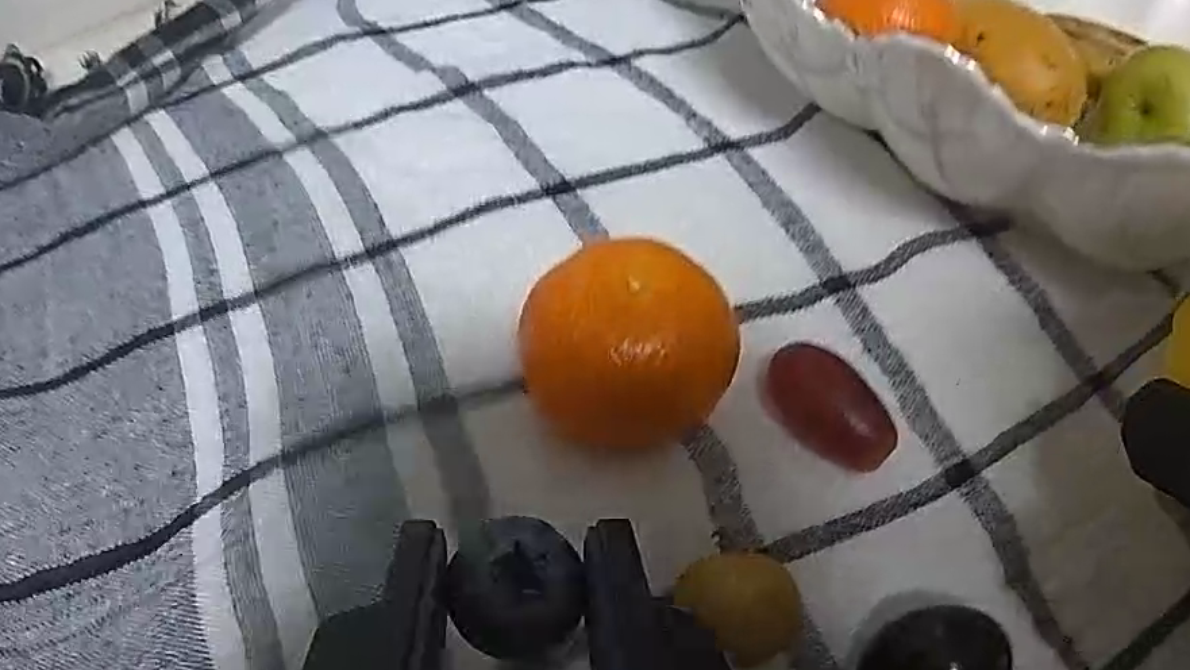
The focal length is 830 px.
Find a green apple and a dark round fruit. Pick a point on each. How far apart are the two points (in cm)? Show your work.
Green apple: pixel (1165, 89), depth ≈ 18.0 cm
Dark round fruit: pixel (519, 577), depth ≈ 11.5 cm
Difference in the image plane ≈ 21.7 cm
Depth difference = 18.0 − 11.5 = 6.5 cm
Total distance = √(difference in the image plane² + depth difference²) = √(21.7² + 6.5²) = 22.7 cm
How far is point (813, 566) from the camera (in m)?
0.16
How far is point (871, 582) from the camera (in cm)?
15.3
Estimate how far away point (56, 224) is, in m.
0.25
